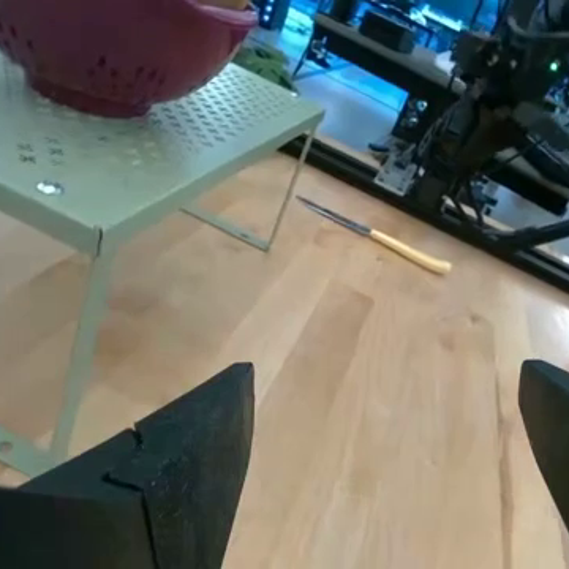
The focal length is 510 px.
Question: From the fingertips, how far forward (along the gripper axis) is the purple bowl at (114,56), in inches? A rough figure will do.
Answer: 6

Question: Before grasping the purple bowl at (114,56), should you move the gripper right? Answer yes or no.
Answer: no

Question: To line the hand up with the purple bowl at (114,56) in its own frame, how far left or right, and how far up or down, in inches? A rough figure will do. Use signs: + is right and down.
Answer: [-4, -3]

